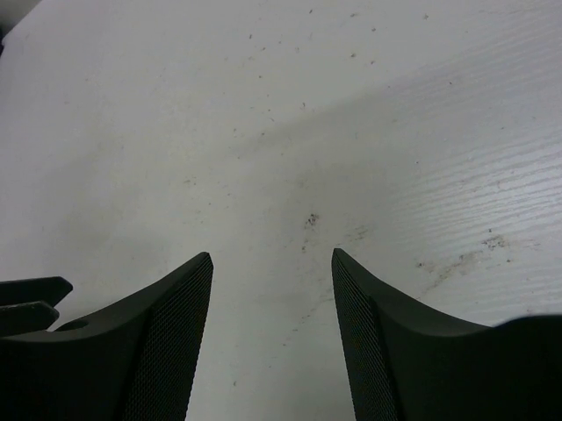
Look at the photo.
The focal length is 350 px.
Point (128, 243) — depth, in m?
~0.299 m
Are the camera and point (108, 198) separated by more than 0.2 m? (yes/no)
yes
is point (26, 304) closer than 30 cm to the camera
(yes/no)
yes
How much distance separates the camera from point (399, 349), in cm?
~6.4 cm
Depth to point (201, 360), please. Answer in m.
~0.237 m
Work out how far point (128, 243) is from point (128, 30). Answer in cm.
~23.3 cm
